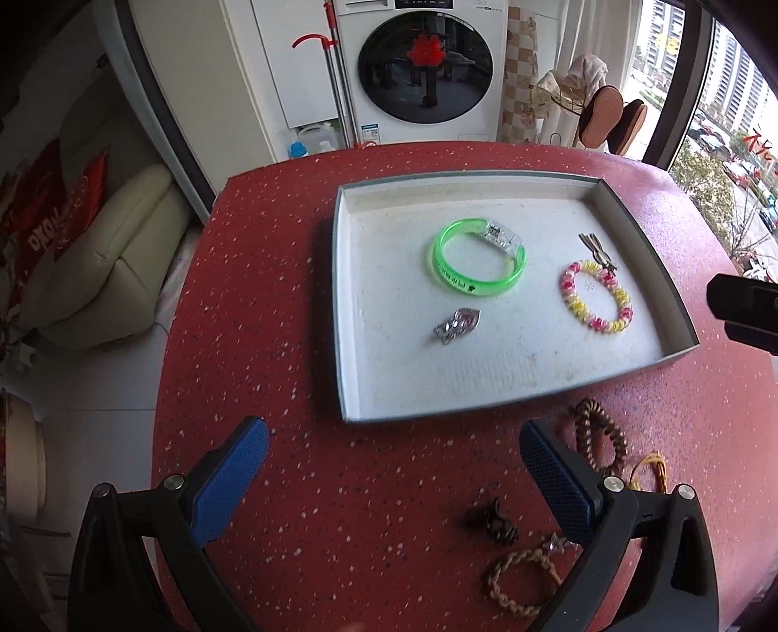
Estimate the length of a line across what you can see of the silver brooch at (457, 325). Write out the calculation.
Physical span ≈ 3.4 cm
Edge pixels: (440, 339), (478, 309)
Apparent span = sqrt((478 - 440)^2 + (339 - 309)^2) = 48 px
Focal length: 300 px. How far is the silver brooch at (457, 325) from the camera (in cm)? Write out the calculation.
Distance = focal length * physical span / apparent span = 300 * 3.4 / 48 = 21.2 cm
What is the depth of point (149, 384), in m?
0.817
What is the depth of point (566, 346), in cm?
19.4
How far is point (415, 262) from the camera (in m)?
0.239
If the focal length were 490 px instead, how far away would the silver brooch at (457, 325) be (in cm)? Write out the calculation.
Distance = focal length * physical span / apparent span = 490 * 3.4 / 48 = 34.7 cm
